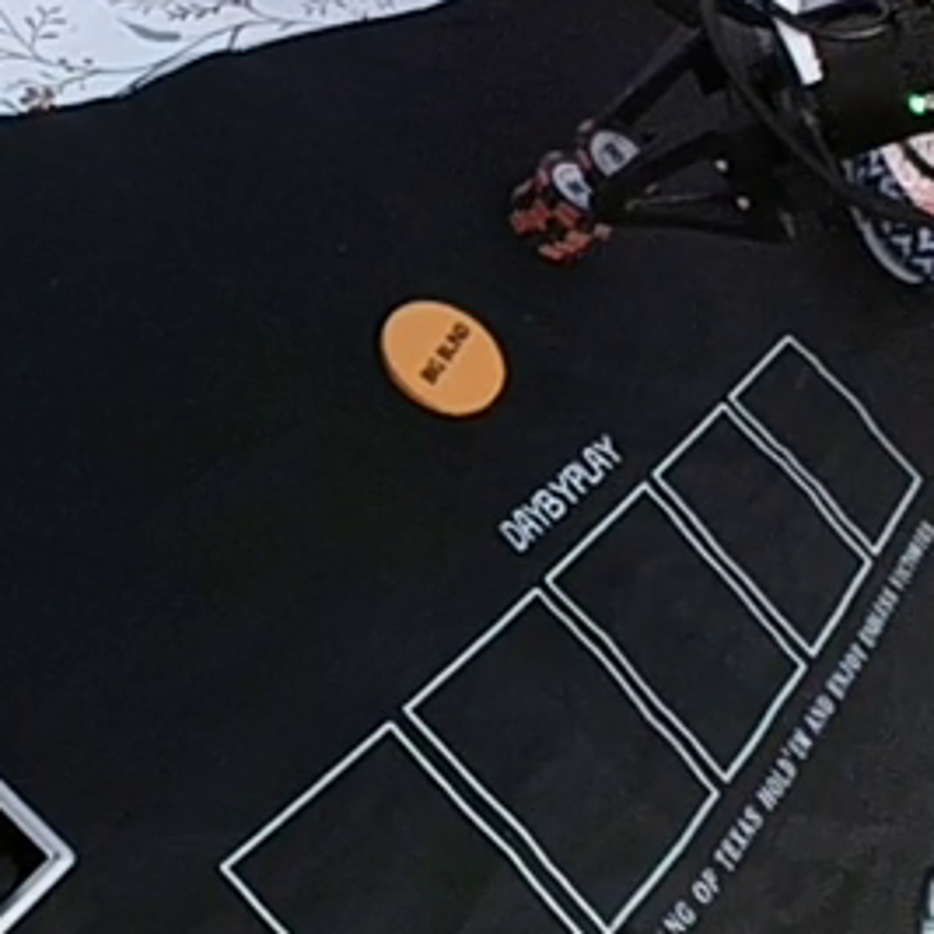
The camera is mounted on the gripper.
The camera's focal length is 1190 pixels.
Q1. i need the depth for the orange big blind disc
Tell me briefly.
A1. 43.7 centimeters, roughly.

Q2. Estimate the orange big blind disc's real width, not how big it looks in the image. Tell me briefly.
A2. Probably around 4.9 centimeters.

